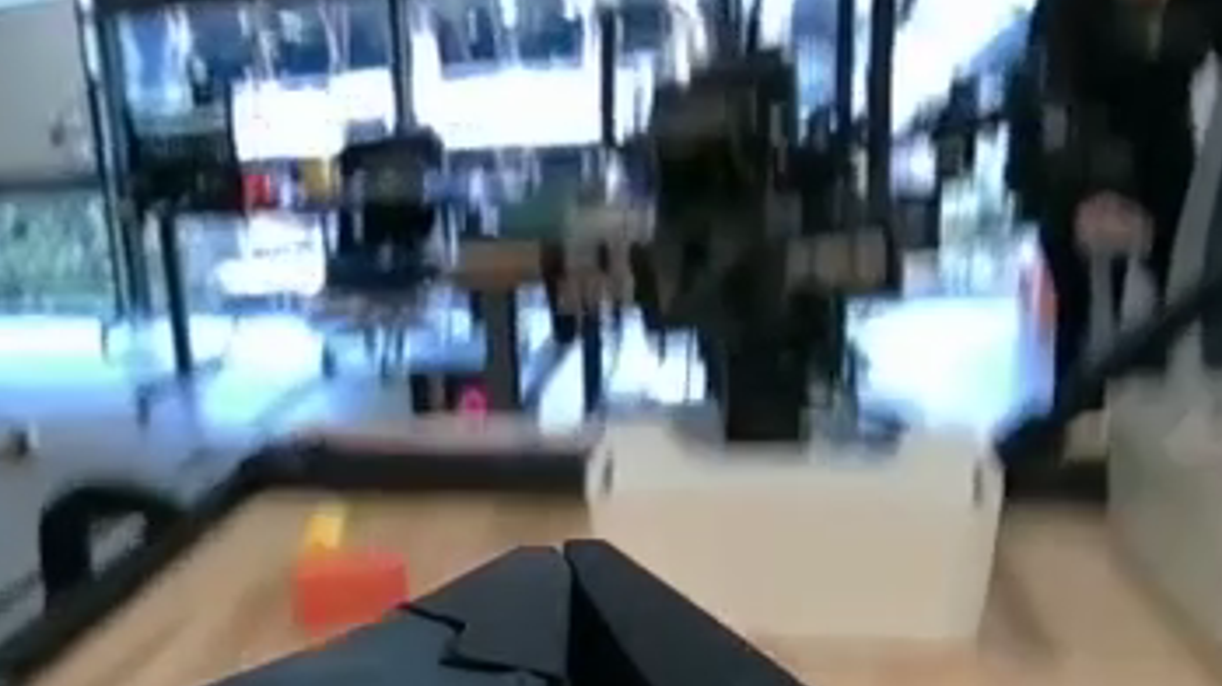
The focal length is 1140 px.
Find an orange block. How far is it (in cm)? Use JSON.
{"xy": [348, 582], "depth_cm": 60.6}
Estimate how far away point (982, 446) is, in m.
0.590
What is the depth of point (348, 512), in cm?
78.3
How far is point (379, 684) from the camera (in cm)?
7.3
